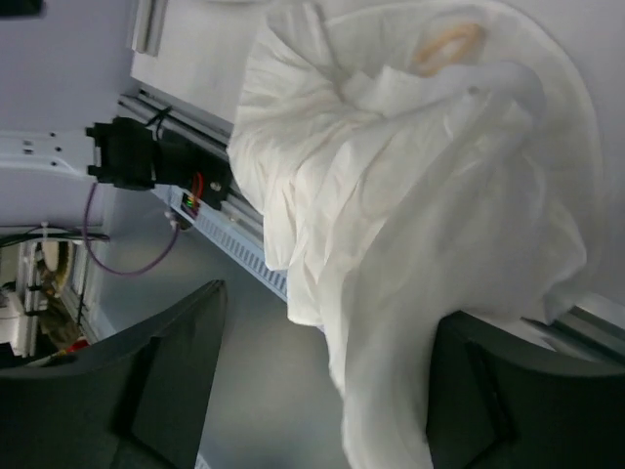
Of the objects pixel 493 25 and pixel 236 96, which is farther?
pixel 236 96

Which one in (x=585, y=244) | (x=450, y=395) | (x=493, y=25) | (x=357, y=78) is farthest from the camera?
(x=357, y=78)

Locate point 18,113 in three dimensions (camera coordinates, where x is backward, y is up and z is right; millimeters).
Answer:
(-659, 218, -520)

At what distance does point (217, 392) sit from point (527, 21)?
1.918 ft

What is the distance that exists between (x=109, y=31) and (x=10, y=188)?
1.124 ft

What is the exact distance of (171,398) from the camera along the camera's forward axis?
9.4cm

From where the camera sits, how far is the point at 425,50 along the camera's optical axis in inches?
13.66

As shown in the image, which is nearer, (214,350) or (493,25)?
(214,350)

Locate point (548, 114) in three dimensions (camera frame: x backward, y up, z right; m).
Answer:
(-0.287, 0.094, 0.176)

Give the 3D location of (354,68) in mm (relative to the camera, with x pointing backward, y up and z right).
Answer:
(-398, 177, 39)

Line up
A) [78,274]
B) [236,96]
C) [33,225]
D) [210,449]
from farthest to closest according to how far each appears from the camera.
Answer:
[78,274], [33,225], [210,449], [236,96]

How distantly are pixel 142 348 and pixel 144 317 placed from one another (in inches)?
28.24

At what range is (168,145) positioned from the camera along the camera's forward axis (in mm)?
542

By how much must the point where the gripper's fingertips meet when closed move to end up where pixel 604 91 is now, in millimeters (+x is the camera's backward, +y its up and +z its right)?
(-117, 123, 204)

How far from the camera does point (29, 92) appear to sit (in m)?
0.656

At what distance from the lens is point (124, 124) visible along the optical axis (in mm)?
475

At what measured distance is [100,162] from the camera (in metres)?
0.455

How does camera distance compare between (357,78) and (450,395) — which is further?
(357,78)

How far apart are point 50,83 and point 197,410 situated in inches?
30.78

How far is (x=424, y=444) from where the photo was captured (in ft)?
0.362

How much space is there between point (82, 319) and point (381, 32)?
953mm

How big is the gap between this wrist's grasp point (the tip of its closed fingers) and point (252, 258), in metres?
0.373

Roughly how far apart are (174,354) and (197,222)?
523 millimetres

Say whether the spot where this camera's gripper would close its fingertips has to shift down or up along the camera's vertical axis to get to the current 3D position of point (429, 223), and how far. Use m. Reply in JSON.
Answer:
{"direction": "up", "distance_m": 0.024}

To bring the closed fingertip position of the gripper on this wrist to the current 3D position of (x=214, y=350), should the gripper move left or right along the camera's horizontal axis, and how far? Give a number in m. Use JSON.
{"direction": "left", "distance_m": 0.034}

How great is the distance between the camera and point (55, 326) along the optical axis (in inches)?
55.83

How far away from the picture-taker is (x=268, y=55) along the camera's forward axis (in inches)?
16.98
